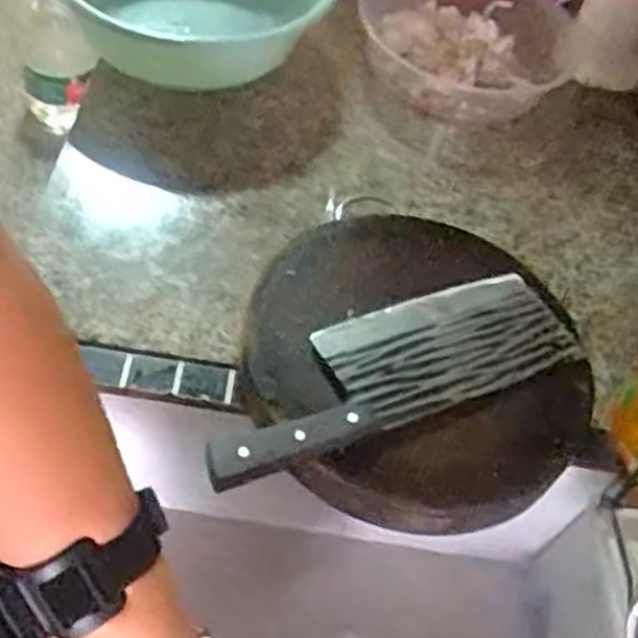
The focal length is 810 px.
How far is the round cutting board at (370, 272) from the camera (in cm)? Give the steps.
Opposite edges: (238, 382), (594, 382)
True span parallel to the image plane ≈ 27.1 cm
Span in the image = 594 - 238 = 356 px
Depth = focal length × true span / span in the image = 810 × 27.1 / 356 = 61.7 cm
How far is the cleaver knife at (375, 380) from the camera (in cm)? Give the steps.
Opposite edges: (204, 458), (570, 329)
True span parallel to the image plane ≈ 27.9 cm
Span in the image = √((570 - 204)² + (458 - 329)²) = 388 px
Depth = focal length × true span / span in the image = 810 × 27.9 / 388 = 58.2 cm
